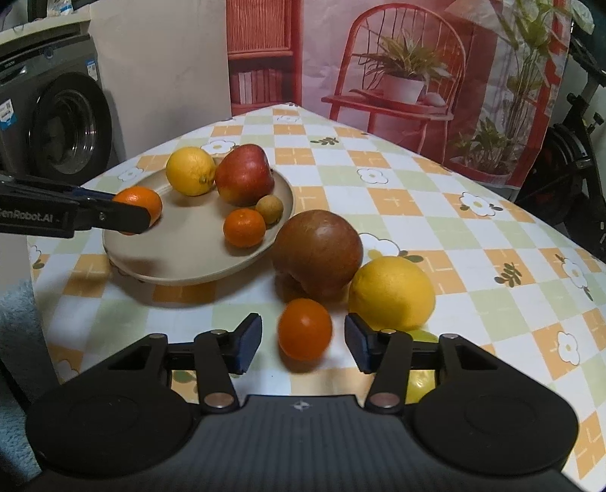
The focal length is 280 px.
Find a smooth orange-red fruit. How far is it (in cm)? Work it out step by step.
Position in the image: (305, 328)
Endpoints: (278, 321), (329, 344)
Size in pixels = √((329 − 278)² + (344 − 321)²) = 56 px
Real size ≈ 3.0 cm
Depth = focal length × real size ÷ size in pixels = 280 × 3.0 ÷ 56 = 15.0 cm
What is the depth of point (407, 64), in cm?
66.8
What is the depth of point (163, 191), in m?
0.298
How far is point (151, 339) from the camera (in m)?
0.081
